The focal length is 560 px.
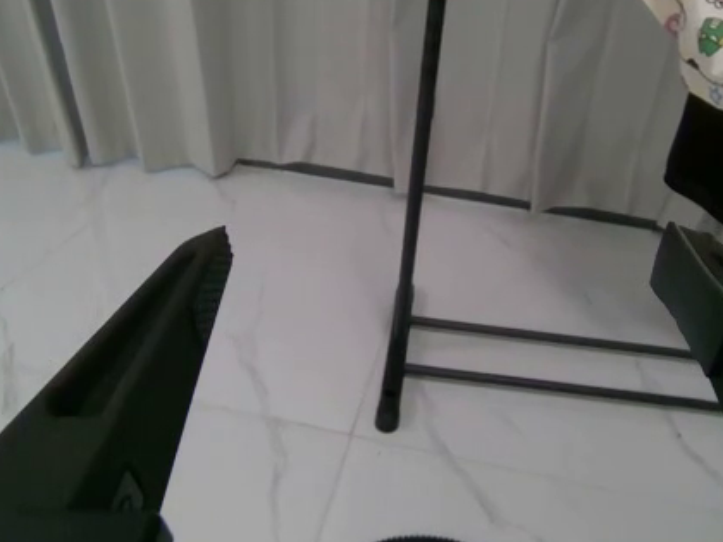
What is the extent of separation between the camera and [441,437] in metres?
0.950

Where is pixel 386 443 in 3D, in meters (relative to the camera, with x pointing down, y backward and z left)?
(0.288, -0.936, -0.043)

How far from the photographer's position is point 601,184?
5.098 feet

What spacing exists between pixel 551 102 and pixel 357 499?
3.694 feet

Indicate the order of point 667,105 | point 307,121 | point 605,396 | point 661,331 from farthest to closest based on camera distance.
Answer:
point 307,121 → point 667,105 → point 661,331 → point 605,396

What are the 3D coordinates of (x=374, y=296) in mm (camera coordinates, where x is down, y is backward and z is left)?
(58, -1261, -31)

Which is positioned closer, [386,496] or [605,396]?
[386,496]

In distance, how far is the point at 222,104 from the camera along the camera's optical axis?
1.605 meters

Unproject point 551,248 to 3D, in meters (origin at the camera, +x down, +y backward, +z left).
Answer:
(-0.059, -1.465, -0.510)

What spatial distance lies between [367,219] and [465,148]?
0.356 metres

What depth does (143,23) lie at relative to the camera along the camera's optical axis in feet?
4.813

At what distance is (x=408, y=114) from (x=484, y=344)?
69.6 cm

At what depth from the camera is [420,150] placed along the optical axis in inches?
33.86

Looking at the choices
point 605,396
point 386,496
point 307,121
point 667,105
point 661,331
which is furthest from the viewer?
point 307,121

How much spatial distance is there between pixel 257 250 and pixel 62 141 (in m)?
0.722

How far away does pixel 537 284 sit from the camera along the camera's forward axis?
1333 mm

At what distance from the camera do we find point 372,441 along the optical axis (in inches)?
36.94

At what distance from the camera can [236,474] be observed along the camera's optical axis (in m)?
0.878

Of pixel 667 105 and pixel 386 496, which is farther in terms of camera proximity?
pixel 667 105

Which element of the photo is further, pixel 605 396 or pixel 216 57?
pixel 216 57

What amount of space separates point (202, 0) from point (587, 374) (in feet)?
4.227

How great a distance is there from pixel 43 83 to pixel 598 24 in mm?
1498

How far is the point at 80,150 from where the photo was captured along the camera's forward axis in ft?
5.418
